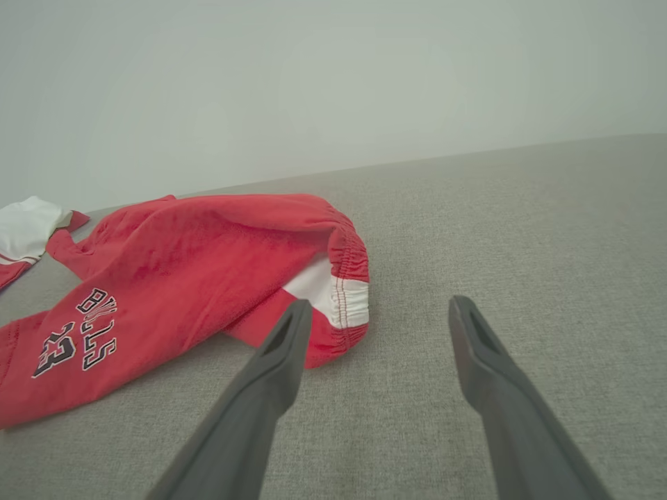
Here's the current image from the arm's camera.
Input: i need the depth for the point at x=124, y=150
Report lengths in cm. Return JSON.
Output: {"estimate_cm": 75.1}
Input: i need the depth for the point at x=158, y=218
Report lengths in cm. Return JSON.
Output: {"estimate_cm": 22.7}
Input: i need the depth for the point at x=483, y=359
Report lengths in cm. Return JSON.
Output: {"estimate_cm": 7.6}
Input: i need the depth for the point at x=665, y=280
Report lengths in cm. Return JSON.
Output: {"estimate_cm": 18.9}
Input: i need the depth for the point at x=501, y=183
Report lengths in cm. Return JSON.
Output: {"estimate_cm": 33.3}
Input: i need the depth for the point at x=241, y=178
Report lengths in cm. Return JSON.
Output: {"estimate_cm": 73.1}
